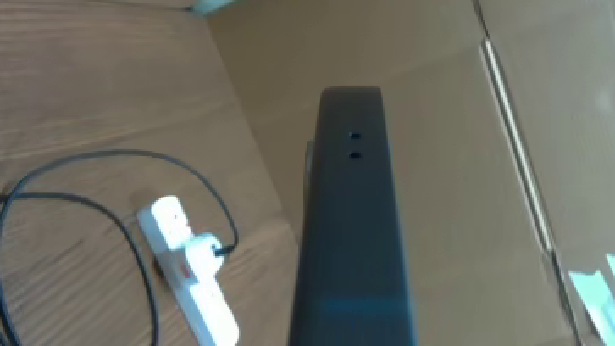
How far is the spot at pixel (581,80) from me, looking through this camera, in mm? It's 860 millimetres away.
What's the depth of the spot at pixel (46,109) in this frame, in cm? Somewhere near 58.3 centimetres.
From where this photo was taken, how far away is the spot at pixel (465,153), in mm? About 922 millimetres from the camera.
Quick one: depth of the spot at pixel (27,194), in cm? The camera is 52.3 centimetres from the spot at pixel (27,194).
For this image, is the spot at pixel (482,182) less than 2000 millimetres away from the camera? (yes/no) yes
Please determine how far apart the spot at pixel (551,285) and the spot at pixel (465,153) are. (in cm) Around 28.1 centimetres, point to point.
